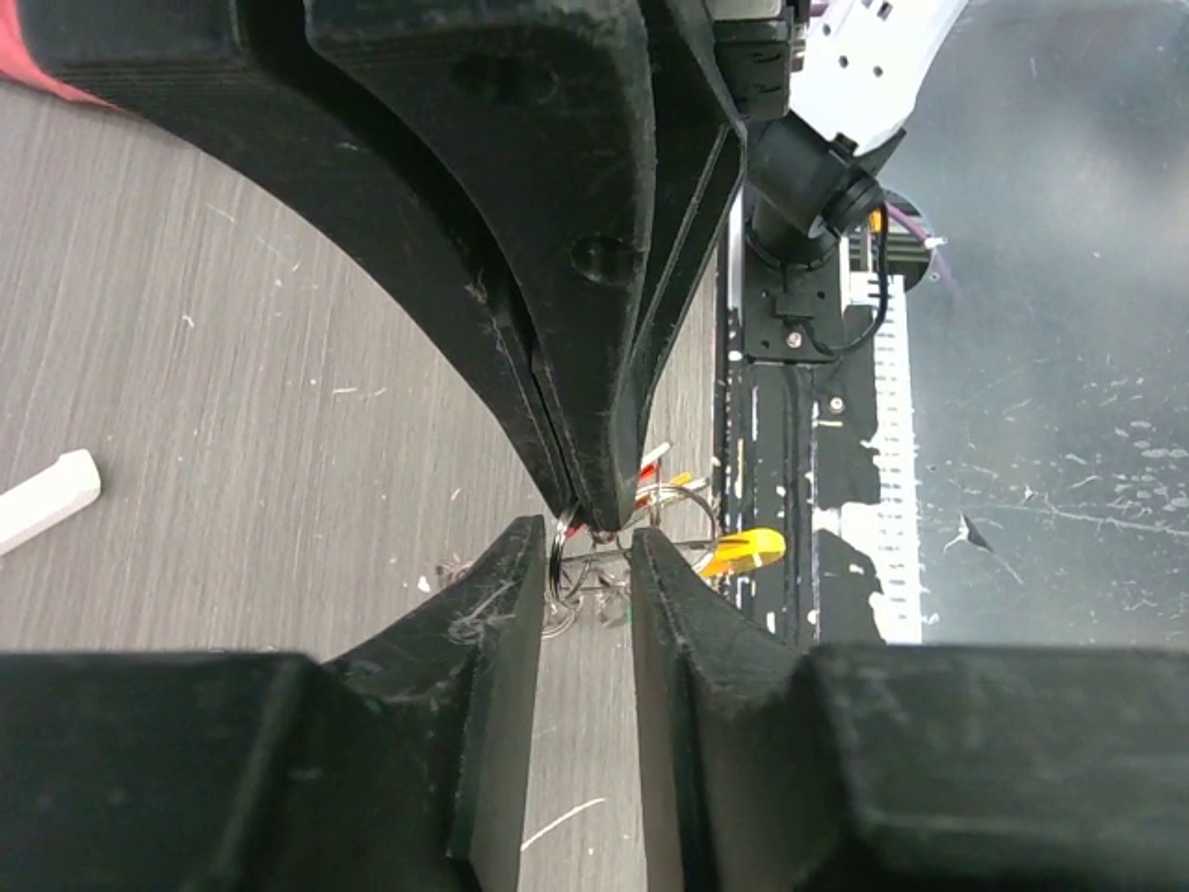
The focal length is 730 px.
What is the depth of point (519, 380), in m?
0.11
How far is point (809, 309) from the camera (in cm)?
51.6
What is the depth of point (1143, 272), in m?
0.52
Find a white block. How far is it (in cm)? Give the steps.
Position in the image: (64, 487)
Endpoints: (30, 479), (56, 522)
Size in pixels = √((56 − 30)² + (522 − 479)²) = 50 px
True size ≈ 3.3 cm
Distance from the camera = focal length × true size / size in pixels = 730 × 3.3 / 50 = 48.2 cm
